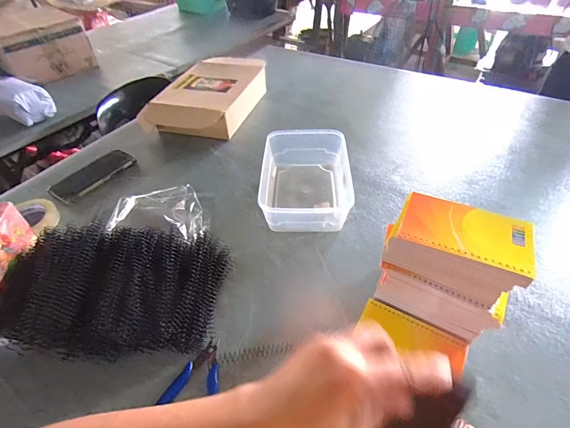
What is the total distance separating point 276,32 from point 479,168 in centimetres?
203.9

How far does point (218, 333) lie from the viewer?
1.454 feet

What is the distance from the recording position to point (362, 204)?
0.616 metres

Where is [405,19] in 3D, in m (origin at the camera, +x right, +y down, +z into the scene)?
(0.654, -1.053, 1.758)

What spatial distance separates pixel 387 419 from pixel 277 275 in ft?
0.977

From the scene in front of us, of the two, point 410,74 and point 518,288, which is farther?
point 410,74

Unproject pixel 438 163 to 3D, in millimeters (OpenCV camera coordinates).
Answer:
(338, -111, 716)

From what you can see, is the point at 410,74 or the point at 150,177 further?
the point at 410,74

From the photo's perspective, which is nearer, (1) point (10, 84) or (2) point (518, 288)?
(2) point (518, 288)

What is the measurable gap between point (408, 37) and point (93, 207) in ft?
5.882

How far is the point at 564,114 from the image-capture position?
86.2cm

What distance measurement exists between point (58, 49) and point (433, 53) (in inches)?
74.26

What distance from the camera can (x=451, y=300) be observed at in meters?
0.384

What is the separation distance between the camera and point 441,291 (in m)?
0.385

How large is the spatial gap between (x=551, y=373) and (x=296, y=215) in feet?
1.309

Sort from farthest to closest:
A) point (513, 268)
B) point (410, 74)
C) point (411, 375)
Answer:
1. point (410, 74)
2. point (513, 268)
3. point (411, 375)

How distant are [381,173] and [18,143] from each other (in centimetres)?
130.8

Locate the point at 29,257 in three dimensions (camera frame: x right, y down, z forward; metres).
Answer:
(-0.414, 0.070, 0.526)

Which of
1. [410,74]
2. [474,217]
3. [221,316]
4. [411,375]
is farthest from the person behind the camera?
[410,74]

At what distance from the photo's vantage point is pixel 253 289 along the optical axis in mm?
487

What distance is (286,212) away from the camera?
56.7cm

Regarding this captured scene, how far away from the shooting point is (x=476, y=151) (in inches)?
29.33

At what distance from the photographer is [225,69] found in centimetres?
93.4
